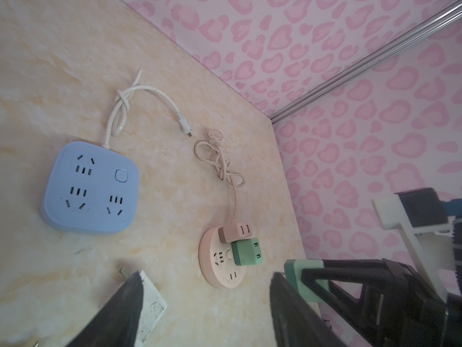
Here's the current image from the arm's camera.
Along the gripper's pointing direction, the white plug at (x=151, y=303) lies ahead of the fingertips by 8 centimeters.
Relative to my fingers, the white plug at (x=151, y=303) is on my left.
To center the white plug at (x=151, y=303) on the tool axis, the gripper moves 7 centimeters left and 15 centimeters down.
